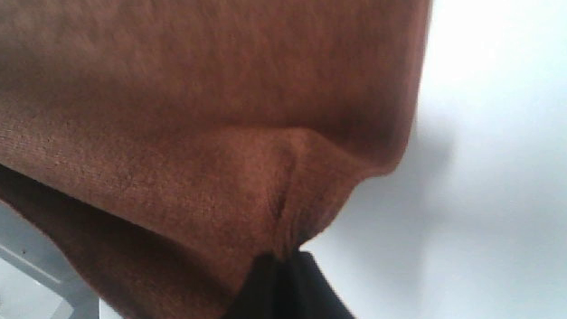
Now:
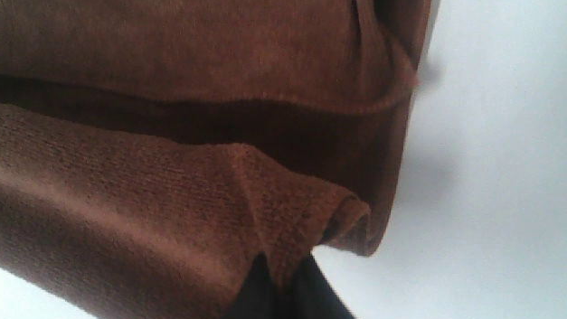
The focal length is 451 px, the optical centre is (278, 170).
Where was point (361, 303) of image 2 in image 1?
out of view
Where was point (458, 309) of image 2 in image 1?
out of view
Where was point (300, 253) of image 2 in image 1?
on the gripper
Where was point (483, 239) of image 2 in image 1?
out of view
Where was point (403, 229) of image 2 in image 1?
out of view
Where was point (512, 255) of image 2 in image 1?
out of view
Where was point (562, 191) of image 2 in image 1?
out of view
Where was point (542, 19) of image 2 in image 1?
out of view
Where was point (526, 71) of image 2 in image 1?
out of view
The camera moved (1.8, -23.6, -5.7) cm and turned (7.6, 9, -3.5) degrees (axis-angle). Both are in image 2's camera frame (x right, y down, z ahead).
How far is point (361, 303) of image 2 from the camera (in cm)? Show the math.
Same point in image 1: out of view, so can't triangulate
Estimated depth ≈ 18.9 cm
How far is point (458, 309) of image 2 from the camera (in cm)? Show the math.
Same point in image 1: out of view, so can't triangulate
Estimated depth ≈ 17.3 cm
